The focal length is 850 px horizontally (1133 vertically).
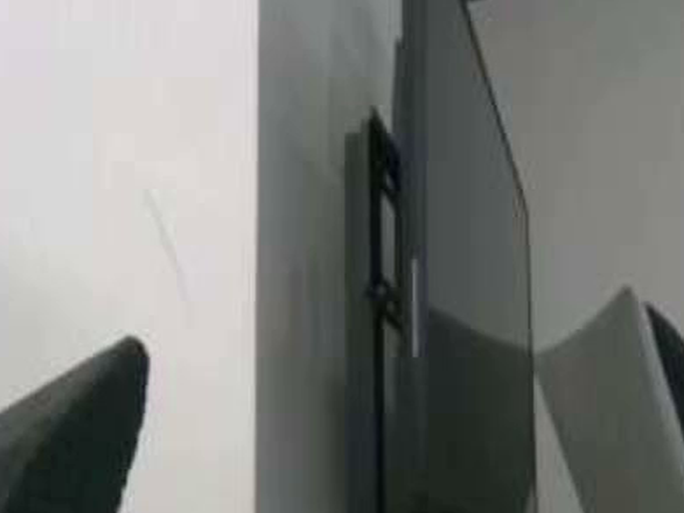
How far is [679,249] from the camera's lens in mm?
2951

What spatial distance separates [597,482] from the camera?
193.0 centimetres

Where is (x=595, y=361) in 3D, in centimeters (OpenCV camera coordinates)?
(55.5, 17.2, 180.8)

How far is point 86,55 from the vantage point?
1.181 meters

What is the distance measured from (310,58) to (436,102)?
28.0 centimetres

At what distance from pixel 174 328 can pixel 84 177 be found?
0.205 metres

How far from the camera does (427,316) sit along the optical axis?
95.1 cm

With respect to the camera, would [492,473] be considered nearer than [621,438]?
Yes

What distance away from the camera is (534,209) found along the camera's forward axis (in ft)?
10.427

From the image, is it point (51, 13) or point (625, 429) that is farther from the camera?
point (625, 429)

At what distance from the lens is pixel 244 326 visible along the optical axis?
40.74 inches

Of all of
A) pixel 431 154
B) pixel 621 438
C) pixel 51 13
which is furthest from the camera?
pixel 621 438

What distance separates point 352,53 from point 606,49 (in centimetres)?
203.6

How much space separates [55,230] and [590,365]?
1.164m

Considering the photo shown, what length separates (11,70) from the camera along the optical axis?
1215 mm

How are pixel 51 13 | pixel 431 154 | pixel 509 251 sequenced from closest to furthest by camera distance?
pixel 431 154 < pixel 51 13 < pixel 509 251

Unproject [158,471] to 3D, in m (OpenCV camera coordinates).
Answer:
(-0.217, 0.194, 1.024)

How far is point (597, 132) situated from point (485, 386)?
82.21 inches

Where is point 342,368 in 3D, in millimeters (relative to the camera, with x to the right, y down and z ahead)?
(1, 126, 1260)

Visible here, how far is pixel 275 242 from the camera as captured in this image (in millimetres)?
1104

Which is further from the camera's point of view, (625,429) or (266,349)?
(625,429)

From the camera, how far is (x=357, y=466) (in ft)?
3.463

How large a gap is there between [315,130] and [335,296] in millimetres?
183
